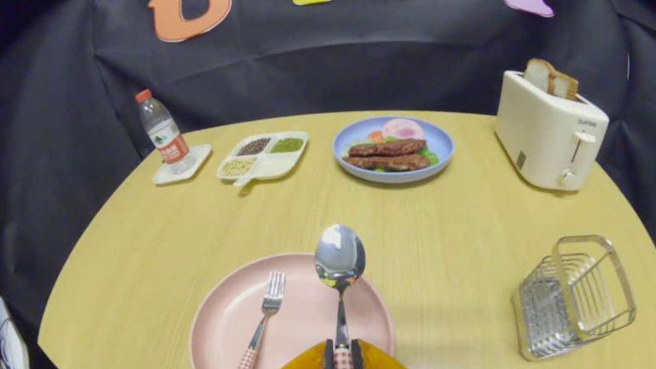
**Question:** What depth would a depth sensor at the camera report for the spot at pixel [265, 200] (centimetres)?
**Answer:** The spot at pixel [265, 200] is at a depth of 43 cm.

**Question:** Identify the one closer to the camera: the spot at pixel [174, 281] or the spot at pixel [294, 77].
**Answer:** Of the spot at pixel [294, 77] and the spot at pixel [174, 281], the one nearer the lens is the spot at pixel [174, 281].

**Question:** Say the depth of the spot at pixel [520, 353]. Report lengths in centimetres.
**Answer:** Seen from the camera, the spot at pixel [520, 353] lies at a depth of 16 cm.

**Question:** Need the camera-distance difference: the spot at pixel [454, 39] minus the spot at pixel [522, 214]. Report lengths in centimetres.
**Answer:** The camera's distance to the spot at pixel [454, 39] is greater than its distance to the spot at pixel [522, 214] by 25 cm.

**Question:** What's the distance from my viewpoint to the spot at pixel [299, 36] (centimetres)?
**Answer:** The camera is separated from the spot at pixel [299, 36] by 64 cm.

